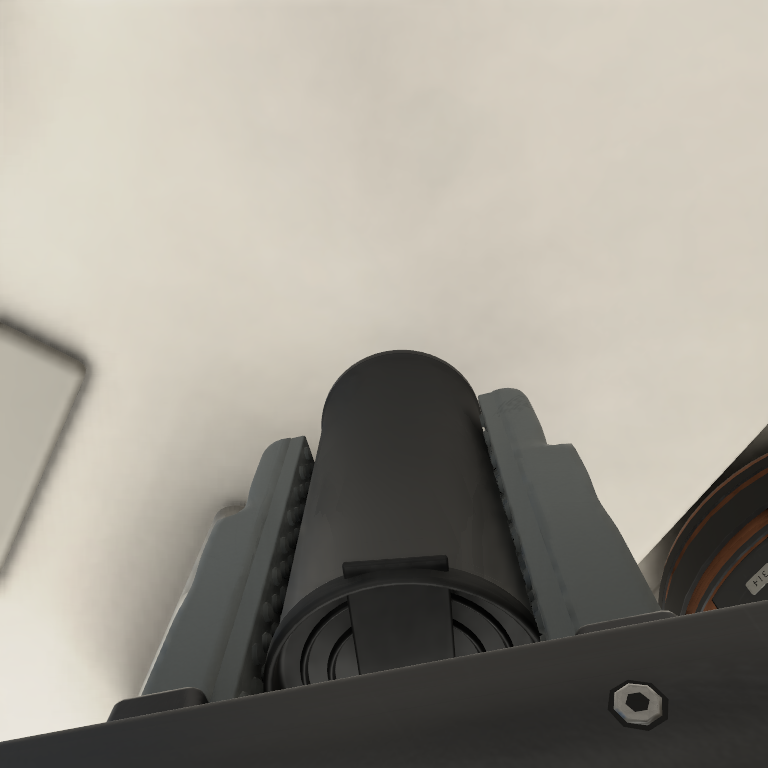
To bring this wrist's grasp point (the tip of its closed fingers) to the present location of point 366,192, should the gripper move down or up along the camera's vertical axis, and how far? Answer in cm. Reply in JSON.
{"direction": "up", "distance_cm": 7.5}

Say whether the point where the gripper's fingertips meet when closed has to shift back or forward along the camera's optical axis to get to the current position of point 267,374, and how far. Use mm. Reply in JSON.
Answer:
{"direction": "forward", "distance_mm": 71}

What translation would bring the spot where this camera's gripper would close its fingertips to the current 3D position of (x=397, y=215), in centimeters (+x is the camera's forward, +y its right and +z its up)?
(4.9, 0.0, 6.8)

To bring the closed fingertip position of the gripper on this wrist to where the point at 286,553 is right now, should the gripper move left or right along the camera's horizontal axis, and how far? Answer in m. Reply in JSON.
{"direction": "left", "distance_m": 0.022}

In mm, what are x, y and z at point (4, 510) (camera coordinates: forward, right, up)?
(237, -139, -46)

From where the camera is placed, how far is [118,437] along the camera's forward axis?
0.233 meters

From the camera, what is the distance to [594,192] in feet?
0.649

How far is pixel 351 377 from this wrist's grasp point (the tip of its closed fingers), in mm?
22

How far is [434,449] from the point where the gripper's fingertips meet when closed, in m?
0.035

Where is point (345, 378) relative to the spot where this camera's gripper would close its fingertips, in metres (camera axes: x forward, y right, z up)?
(0.008, -0.013, 0.017)

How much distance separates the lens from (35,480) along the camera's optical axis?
0.766 ft

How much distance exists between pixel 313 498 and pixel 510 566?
0.126 feet

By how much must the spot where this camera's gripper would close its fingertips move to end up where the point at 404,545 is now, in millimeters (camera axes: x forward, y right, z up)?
(-61, -1, -7)

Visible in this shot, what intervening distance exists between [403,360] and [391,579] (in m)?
0.079

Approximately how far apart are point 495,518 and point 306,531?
0.032 meters

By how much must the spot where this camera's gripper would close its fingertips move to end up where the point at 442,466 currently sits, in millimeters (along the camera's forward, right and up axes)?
(-40, 6, 1)

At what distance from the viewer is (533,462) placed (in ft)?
0.369

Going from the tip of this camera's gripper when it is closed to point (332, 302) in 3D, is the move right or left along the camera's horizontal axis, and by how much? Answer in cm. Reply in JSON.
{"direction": "left", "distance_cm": 2.1}

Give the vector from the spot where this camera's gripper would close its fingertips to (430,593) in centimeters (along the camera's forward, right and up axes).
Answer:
(-6.5, 0.2, -1.2)

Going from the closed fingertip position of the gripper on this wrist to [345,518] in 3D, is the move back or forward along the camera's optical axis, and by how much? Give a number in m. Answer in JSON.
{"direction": "back", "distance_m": 0.051}
